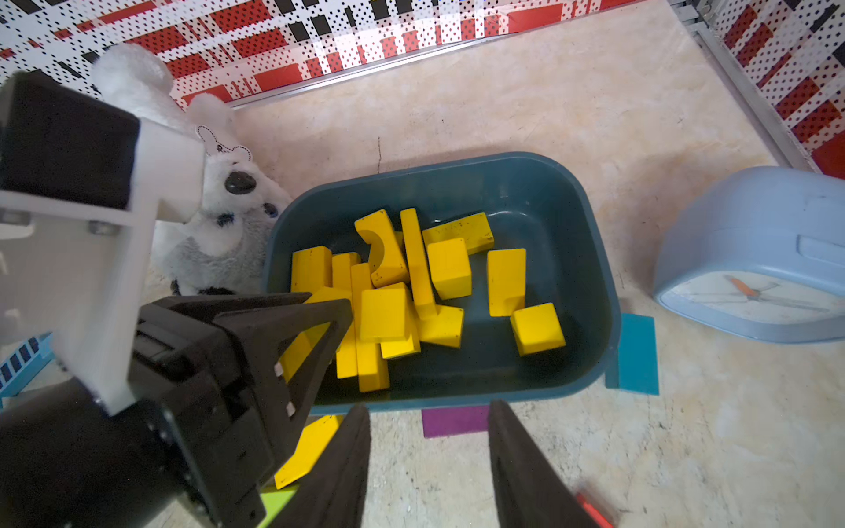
sideways and vertical correction to aim the gripper at the dark teal bin at (529, 195) (m)? Just 0.089 m right and 0.019 m up.
How far past the fingertips, in the pointing direction, is the dark teal bin at (529, 195) (m)? 0.194 m along the approach axis.
What is the remaining forward travel for the fingers to reach the stray yellow block at (535, 323) (m)? Still 0.113 m.
Which way is the grey-and-white plush toy at (207, 251), left or right of the gripper jaws? I'm going with left.
Is the stray yellow block at (535, 323) to the gripper's left or to its right? Right, no doubt.
